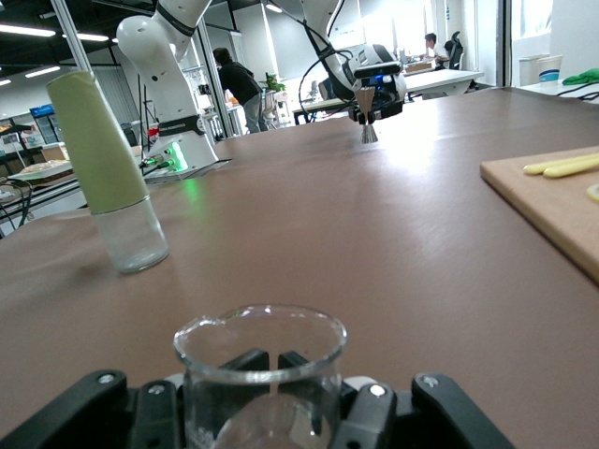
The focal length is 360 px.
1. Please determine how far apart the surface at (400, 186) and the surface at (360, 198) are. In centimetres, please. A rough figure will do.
approx 7 centimetres
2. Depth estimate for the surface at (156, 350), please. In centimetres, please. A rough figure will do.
It's roughly 30 centimetres from the lens.
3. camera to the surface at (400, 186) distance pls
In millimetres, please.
Maybe 556 millimetres.
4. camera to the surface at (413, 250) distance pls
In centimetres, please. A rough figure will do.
Somewhere near 37 centimetres.
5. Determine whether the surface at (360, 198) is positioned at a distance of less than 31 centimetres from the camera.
no
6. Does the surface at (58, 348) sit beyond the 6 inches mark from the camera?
yes
